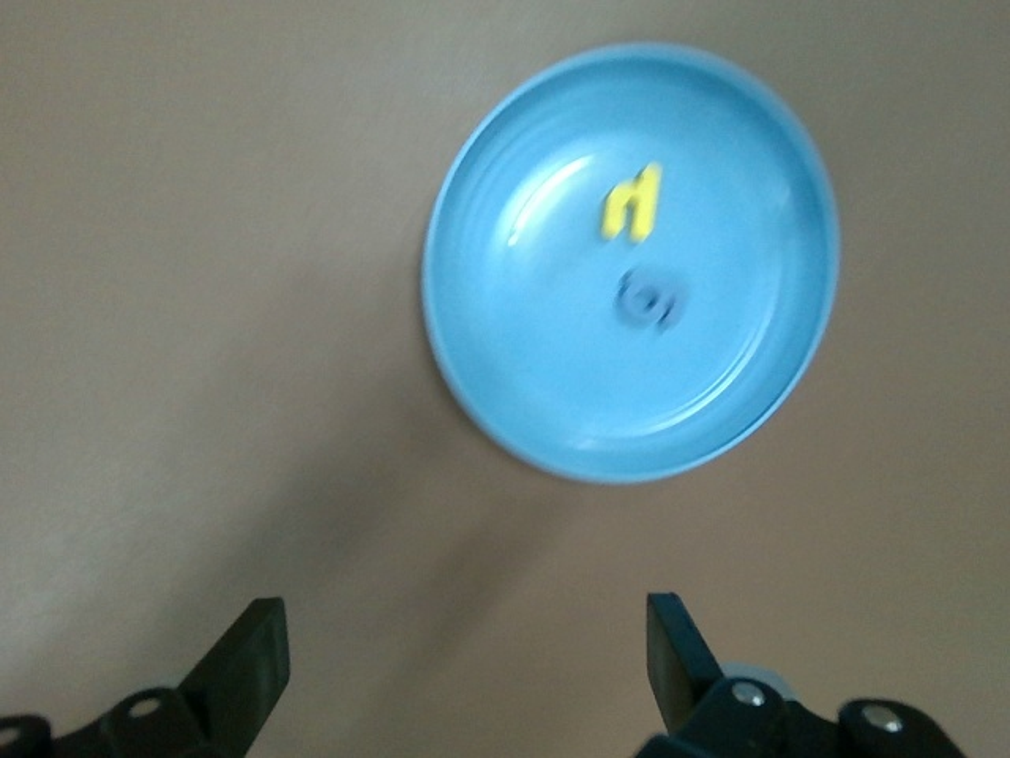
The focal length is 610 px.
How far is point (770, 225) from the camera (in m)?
0.30
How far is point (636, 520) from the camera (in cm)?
33.7
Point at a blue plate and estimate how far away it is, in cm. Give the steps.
Pixel: (628, 277)
Edges: (474, 419), (785, 108)
Size in the image = sqrt((785 - 474)^2 + (419 - 108)^2) = 440 px
True size: about 19.9 cm
Depth = focal length * true size / size in the image = 610 * 19.9 / 440 = 27.6 cm
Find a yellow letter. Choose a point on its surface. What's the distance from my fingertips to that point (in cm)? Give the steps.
Where the fingertips would meet: pixel (468, 603), depth: about 16.4 cm
Yellow letter: pixel (639, 193), depth: about 28.6 cm
Ahead = object depth - fingertip depth = 28.6 - 16.4 = 12.2 cm
Right of the fingertips: about 7.3 cm
Down from the fingertips: about -14.8 cm
Total distance = sqrt(ahead^2 + right^2 + down^2) = sqrt(12.2^2 + 7.3^2 + (-14.8)^2) = 20.5 cm
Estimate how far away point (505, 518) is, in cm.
32.5
